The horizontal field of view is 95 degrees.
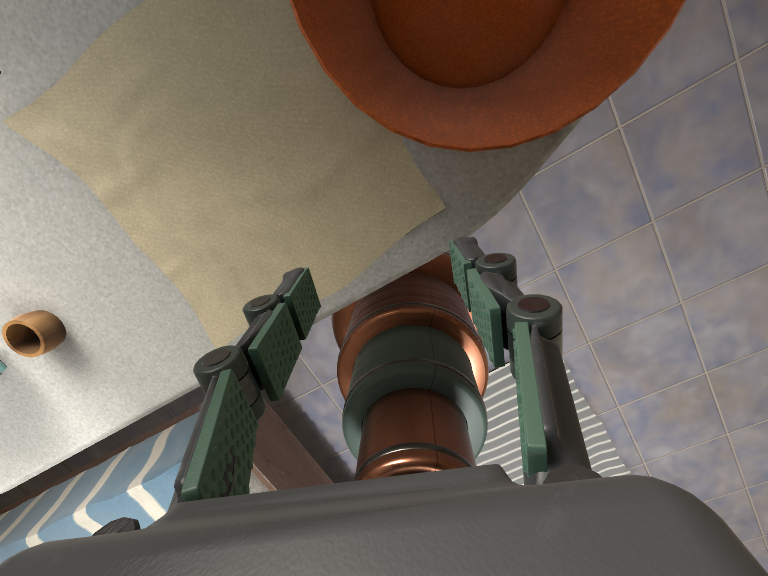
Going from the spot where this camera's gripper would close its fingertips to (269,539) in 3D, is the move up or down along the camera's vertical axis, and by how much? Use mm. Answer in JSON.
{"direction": "down", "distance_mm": 29}

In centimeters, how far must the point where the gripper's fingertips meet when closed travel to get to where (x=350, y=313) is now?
95.8

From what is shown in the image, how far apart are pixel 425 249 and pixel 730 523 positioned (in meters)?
2.273

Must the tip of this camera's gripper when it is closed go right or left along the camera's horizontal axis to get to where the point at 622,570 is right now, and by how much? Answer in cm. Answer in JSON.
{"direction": "right", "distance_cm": 2.3}

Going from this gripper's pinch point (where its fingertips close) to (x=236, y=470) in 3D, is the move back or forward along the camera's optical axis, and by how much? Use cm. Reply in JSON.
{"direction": "back", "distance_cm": 7.8}

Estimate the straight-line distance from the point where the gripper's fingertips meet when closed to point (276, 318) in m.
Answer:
0.053

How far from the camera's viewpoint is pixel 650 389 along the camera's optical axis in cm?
138.9

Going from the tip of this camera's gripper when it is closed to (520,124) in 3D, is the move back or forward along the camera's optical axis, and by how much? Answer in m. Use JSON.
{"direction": "forward", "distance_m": 0.075}

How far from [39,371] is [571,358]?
4.844 feet

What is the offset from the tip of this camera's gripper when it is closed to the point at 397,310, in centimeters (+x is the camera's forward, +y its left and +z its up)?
(65.0, -3.3, -5.1)

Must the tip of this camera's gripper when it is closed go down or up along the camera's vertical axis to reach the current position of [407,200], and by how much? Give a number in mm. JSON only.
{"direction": "up", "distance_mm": 82}

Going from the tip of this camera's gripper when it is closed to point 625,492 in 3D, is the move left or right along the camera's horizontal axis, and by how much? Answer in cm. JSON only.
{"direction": "right", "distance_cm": 2.8}

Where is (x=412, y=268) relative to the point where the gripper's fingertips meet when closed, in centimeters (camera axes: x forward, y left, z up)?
(18.3, -3.0, 2.0)

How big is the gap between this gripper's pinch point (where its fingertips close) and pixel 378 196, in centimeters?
17.9

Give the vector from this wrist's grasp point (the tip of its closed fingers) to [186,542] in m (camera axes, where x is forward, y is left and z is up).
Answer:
(-0.126, 0.023, -0.031)

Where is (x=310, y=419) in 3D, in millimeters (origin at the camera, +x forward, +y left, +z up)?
(1522, 315, -564)

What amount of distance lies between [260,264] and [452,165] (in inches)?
8.15

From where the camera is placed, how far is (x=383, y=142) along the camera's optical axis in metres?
0.311

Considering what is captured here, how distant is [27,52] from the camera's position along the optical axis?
0.988ft

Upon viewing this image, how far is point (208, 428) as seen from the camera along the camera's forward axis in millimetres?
89
